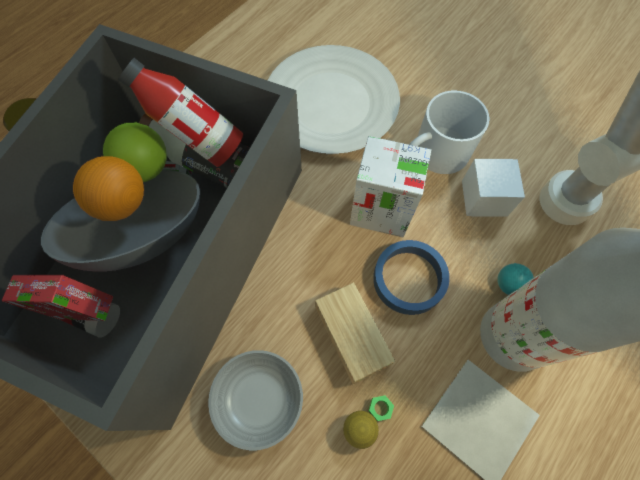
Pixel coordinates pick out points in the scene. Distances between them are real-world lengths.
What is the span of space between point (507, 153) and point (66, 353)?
664 millimetres

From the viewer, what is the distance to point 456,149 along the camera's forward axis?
59.2 cm

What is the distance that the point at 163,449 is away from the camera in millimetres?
507

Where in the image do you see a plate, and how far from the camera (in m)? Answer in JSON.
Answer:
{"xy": [339, 97], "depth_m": 0.700}

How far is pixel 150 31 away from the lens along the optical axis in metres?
1.813

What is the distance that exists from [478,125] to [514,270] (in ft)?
0.695

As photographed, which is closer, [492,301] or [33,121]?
[33,121]

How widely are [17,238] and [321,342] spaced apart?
1.250 ft

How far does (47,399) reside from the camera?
14.49 inches

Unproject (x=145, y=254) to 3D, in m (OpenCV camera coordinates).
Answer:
(-0.185, 0.015, 0.469)

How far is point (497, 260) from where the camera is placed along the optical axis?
1.961 feet

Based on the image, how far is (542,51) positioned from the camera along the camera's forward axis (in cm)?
74.3

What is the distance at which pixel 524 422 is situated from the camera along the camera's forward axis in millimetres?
514

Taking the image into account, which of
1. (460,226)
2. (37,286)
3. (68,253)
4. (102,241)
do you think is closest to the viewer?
(37,286)

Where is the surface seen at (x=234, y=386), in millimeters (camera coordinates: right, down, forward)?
(-102, 175, 529)

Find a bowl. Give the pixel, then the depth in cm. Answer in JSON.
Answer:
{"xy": [125, 234], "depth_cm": 56.1}

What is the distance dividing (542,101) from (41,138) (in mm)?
706

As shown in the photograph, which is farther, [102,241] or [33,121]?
[102,241]

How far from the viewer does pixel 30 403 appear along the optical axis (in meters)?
1.257
